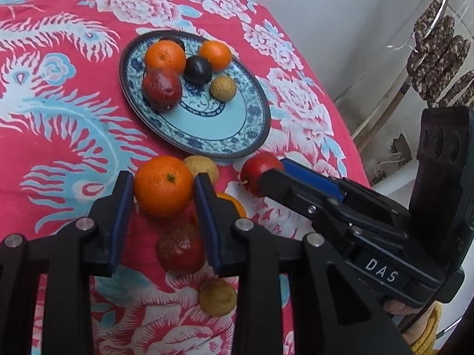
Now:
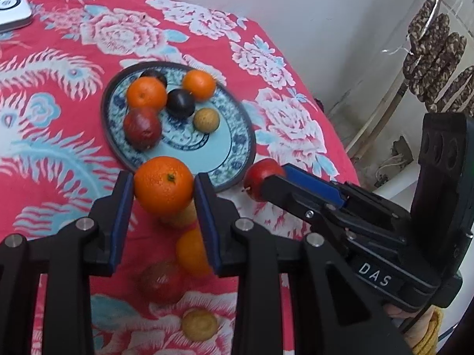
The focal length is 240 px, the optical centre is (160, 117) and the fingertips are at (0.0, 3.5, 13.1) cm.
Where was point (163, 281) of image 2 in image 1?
[183, 247]
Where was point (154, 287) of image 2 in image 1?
[175, 252]
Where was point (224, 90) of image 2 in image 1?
[239, 63]
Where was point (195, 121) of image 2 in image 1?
[211, 88]
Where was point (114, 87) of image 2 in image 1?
[131, 50]
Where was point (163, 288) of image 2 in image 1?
[182, 255]
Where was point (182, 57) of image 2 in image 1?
[196, 31]
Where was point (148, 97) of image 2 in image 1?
[168, 59]
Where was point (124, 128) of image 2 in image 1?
[143, 89]
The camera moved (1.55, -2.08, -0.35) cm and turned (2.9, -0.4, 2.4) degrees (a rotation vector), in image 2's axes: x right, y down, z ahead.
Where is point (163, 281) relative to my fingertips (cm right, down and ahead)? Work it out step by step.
In image 1: (183, 247)
Lens distortion: too large to triangulate
Depth ≈ 11.4 cm
Right of the camera ≈ 0.2 cm
Down from the camera ≈ 9.4 cm
From the fingertips = (right, down, depth) - fingertips = (0.2, 9.4, 11.4) - (0.0, 3.5, 13.1) = (0.2, 5.9, -1.7) cm
Would closing now pinch that exact spot? no
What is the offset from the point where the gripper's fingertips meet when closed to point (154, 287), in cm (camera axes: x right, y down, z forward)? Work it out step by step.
In image 1: (175, 252)
Lens distortion: too large to triangulate
Depth ≈ 11.2 cm
Right of the camera ≈ -0.4 cm
Down from the camera ≈ 9.7 cm
From the fingertips = (right, down, depth) - fingertips = (-0.4, 9.7, 11.2) - (0.0, 3.5, 13.1) = (-0.4, 6.2, -1.9) cm
Would closing now pinch that exact spot? no
